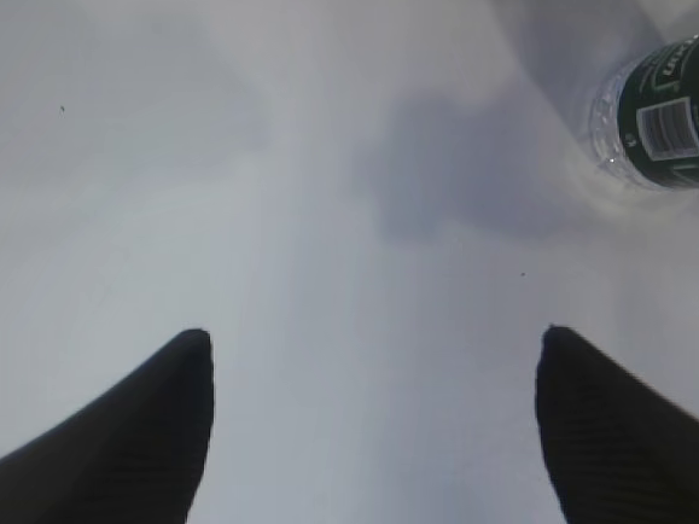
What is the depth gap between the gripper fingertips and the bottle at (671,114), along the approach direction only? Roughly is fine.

4 inches

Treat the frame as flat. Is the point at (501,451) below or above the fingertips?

below

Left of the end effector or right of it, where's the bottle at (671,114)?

right

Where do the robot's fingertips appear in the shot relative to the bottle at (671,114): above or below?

below

